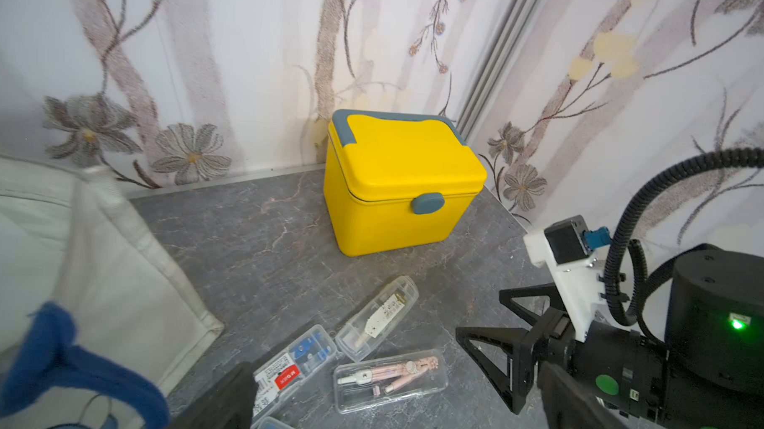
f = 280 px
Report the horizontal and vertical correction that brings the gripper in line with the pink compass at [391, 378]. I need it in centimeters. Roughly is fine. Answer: 1 centimetre to the left; 23 centimetres down.
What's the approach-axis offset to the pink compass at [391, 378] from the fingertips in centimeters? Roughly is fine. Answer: 16 centimetres.
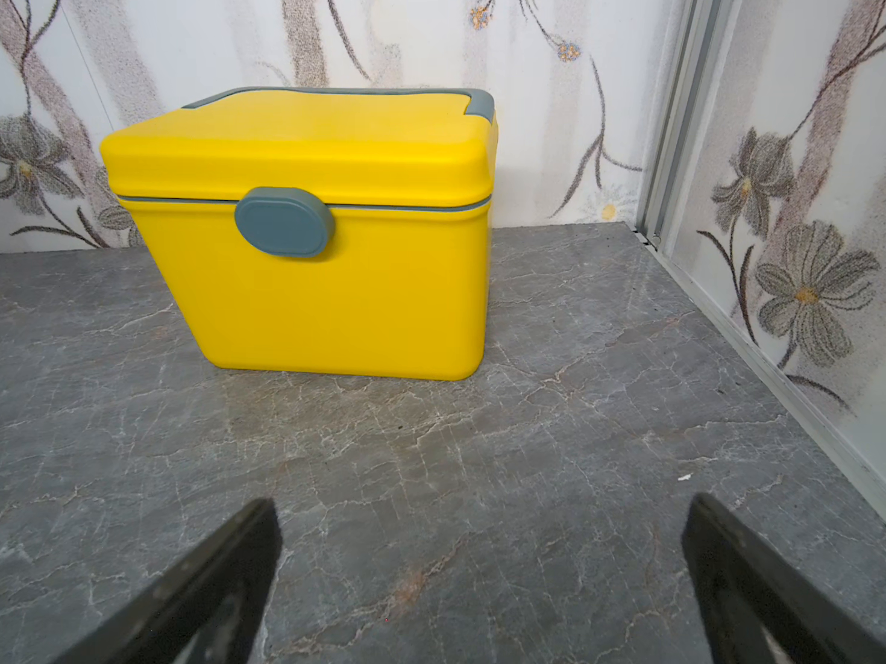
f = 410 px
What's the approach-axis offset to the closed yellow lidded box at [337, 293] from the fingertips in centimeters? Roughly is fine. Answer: 15 centimetres.
